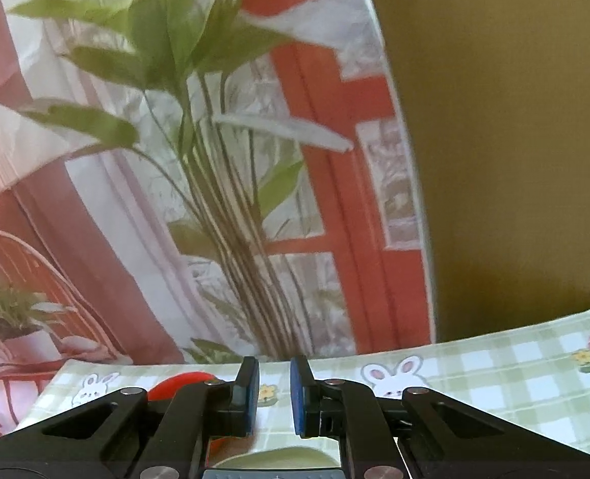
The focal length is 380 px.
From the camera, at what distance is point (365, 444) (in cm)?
6.2

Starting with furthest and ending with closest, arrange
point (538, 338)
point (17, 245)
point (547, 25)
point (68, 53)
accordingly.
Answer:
point (17, 245)
point (538, 338)
point (68, 53)
point (547, 25)

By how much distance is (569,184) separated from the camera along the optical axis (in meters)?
0.373

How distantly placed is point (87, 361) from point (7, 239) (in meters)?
0.295

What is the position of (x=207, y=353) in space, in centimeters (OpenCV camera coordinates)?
(-13.9, 18.2, 58.1)

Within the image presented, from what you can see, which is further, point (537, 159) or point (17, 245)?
point (17, 245)

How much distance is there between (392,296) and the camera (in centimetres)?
46.1

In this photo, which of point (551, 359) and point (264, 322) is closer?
point (551, 359)

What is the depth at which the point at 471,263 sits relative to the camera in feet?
1.475

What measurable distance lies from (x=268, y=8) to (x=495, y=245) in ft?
1.237

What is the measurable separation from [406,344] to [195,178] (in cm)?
34.3

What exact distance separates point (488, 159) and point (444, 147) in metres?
0.055

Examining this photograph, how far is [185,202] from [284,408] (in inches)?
10.68

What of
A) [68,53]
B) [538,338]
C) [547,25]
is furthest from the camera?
[538,338]

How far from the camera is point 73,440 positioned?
56mm

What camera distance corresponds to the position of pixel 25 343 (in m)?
0.611

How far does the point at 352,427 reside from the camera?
7.0cm

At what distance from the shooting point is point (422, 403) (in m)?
0.078

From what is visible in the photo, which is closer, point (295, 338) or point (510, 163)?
point (510, 163)

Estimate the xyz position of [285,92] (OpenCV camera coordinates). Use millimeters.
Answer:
(-8, -150, 370)

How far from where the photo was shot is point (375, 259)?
17.50 inches

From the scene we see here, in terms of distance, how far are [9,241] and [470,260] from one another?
2.192 feet

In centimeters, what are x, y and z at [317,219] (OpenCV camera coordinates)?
(2.6, -2.2, 43.4)
